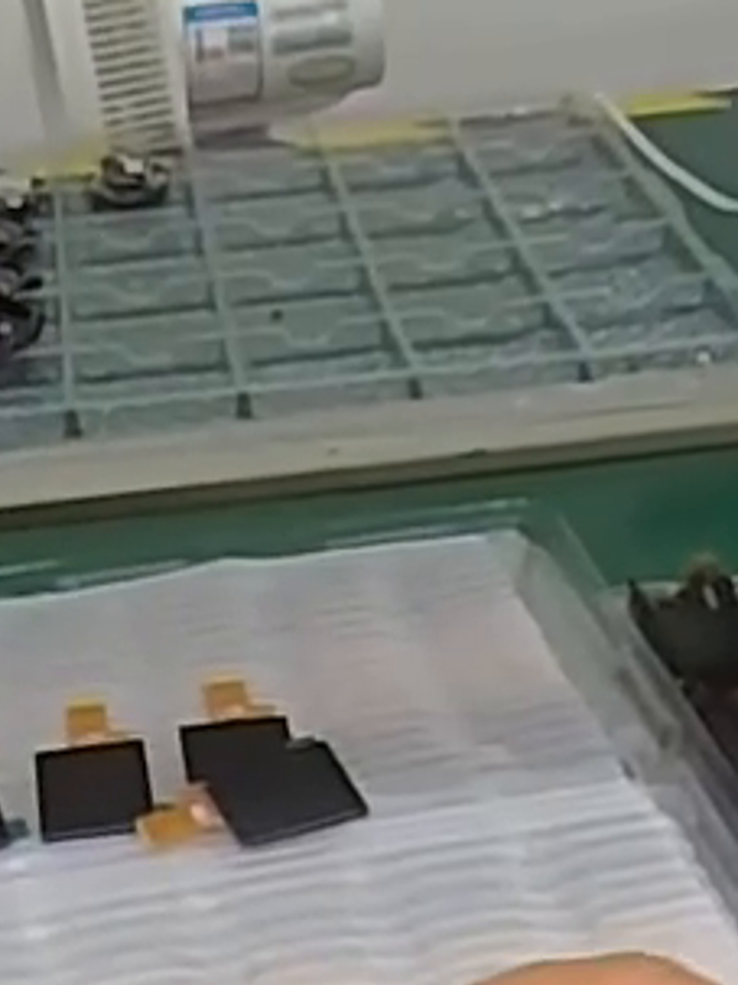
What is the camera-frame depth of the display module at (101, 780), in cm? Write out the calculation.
Opposite edges: (93, 701), (93, 838)
True span parallel to the image plane ≈ 3.4 cm
Span in the image = 838 − 701 = 137 px
Focal length ≈ 1820 px
Depth = focal length × true span / span in the image = 1820 × 3.4 / 137 = 45.2 cm
